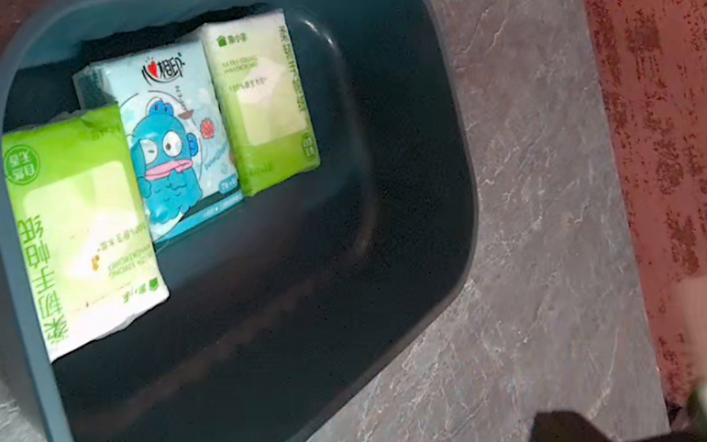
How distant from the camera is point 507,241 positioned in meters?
0.517

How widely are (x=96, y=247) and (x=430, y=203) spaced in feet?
0.659

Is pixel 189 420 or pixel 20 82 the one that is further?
pixel 189 420

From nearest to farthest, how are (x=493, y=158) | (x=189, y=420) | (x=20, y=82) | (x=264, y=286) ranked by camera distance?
(x=20, y=82) < (x=189, y=420) < (x=264, y=286) < (x=493, y=158)

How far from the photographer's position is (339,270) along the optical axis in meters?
0.353

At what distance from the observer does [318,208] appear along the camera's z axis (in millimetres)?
345

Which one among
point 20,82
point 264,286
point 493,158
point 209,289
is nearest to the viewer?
point 20,82

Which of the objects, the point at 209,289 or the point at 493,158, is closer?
the point at 209,289

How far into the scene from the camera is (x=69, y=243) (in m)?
0.199

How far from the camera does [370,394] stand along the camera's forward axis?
380mm

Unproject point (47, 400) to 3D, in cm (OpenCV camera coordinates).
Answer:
(-8.3, 4.5, 16.6)

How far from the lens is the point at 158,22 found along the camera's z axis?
24.3 cm

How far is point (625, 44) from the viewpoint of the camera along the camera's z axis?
71.9cm

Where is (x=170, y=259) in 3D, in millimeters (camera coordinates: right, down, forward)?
(-81, 15, 268)

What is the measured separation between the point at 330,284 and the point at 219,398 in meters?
0.099

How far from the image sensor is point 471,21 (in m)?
0.491

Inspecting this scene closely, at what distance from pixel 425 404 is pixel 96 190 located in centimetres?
27.6

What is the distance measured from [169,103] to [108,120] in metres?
0.029

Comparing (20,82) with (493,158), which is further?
(493,158)

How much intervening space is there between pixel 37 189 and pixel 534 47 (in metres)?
0.486

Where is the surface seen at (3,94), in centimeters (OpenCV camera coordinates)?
(-9.5, -3.1, 15.1)

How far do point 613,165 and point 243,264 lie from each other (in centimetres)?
51.4

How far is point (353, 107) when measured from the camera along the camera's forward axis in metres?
0.365
